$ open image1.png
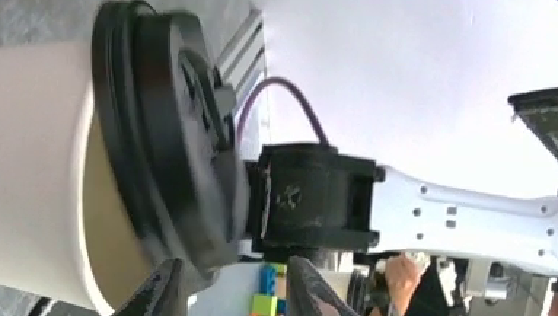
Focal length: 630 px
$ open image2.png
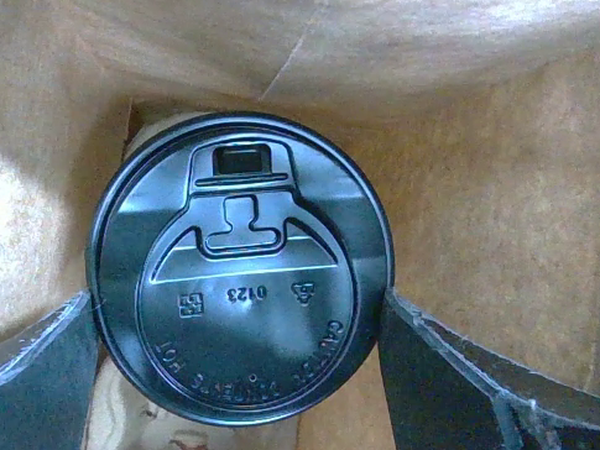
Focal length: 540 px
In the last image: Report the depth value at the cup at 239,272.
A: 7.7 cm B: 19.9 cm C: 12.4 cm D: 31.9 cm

C

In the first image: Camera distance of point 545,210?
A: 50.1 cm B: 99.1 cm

A

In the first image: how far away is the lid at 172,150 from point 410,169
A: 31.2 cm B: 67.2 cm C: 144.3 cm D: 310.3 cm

B

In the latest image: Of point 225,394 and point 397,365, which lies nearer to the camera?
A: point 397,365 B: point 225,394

A

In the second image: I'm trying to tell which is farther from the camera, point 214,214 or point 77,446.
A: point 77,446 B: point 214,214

B

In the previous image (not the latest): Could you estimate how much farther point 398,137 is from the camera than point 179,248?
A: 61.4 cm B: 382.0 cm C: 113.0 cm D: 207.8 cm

A

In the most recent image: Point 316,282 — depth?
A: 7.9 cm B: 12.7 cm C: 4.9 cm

B

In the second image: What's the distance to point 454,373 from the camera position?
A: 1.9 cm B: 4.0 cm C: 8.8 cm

C

